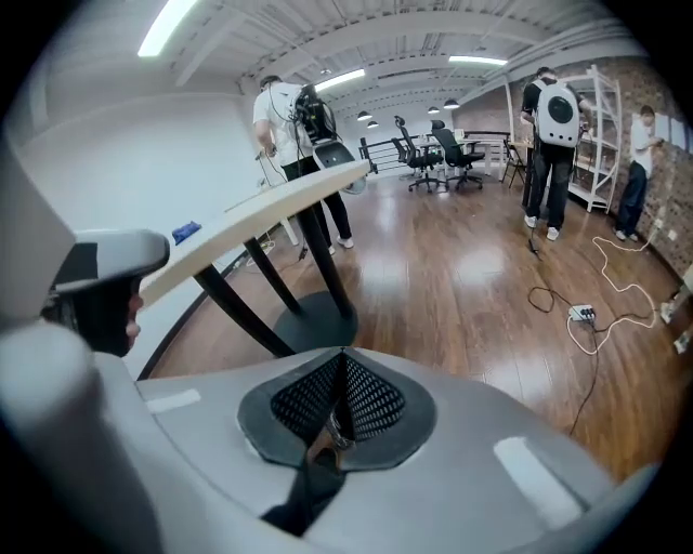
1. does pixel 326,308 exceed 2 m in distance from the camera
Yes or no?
No.
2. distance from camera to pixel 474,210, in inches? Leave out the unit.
57.7
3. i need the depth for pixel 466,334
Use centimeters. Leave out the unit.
63.9
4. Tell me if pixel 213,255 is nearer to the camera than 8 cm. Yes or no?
No.
